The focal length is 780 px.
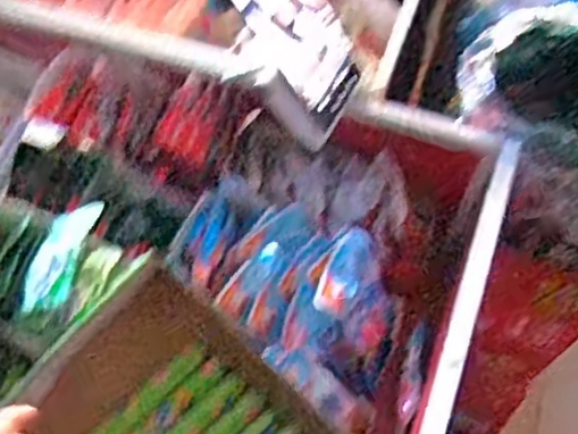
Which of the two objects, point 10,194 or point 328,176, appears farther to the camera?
point 328,176

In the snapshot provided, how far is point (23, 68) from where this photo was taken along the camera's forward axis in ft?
2.78

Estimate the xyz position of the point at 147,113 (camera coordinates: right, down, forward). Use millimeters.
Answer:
(-136, -98, 742)

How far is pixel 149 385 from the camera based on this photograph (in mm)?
552

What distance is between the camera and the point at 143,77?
747 millimetres

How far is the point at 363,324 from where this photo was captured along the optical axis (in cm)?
66.2

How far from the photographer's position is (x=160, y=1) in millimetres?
796

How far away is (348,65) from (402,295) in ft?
0.69

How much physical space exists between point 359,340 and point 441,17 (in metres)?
0.40

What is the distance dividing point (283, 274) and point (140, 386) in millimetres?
160

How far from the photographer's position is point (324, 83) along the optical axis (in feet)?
2.24

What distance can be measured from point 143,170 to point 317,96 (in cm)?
17.8

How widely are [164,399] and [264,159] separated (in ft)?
0.85

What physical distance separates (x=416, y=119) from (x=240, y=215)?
0.18 m

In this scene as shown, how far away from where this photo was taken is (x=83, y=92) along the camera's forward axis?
0.72m

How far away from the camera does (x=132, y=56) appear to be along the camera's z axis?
0.74m

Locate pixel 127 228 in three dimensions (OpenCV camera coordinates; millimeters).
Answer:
(-149, 11, 705)

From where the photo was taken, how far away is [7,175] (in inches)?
26.31

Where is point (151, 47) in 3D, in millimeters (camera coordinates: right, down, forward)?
(-130, -158, 740)
